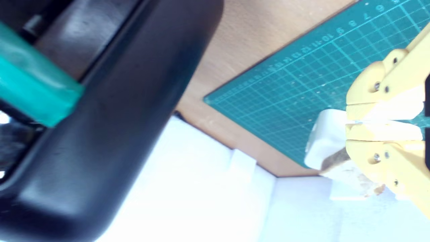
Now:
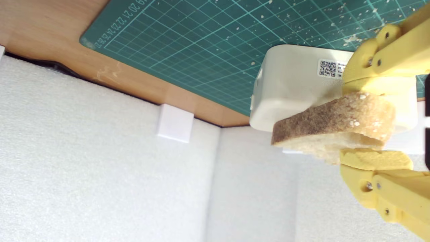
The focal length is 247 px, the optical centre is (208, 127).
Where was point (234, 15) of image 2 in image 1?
[301, 91]
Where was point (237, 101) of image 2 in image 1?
[294, 150]
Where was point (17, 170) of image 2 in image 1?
[141, 173]
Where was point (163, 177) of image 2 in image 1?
[228, 205]
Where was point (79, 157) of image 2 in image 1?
[177, 174]
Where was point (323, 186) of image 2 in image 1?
[362, 225]
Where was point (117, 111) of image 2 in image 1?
[204, 148]
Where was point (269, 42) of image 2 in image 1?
[321, 107]
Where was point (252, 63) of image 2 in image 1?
[309, 120]
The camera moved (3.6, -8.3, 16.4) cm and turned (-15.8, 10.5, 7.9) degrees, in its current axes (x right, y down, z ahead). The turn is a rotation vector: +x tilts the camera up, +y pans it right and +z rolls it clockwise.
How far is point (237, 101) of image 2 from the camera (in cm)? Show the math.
Match in image 1: (294, 150)
Lens distortion: small
Corrected for the turn = (294, 150) rotated by (15.8, -10.5, -7.9) degrees = (244, 73)
Parallax in y = 73 - 101 = -28 px
Pixels from centre = 73 - 127 = -54 px
Depth = (focal length * move down - pixels from centre * move ahead) / parallax = (247 * (-8.3) - (-54) * 16.4) / (-28) = (-2050.1 - (-885.6)) / (-28) = -1164.5 / (-28) = 41.6 cm
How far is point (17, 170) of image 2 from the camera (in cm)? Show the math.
Match in image 1: (141, 173)
Lens distortion: small
Corrected for the turn = (141, 173) rotated by (15.8, -10.5, -7.9) degrees = (94, 118)
Parallax in x = 94 - 17 = 77 px
Pixels from centre = 94 - 208 = -114 px
Depth = (focal length * move right - pixels from centre * move ahead) / parallax = (247 * 3.6 - (-114) * 16.4) / 77 = (889.2 - (-1869.6)) / 77 = 2758.8 / 77 = 35.8 cm
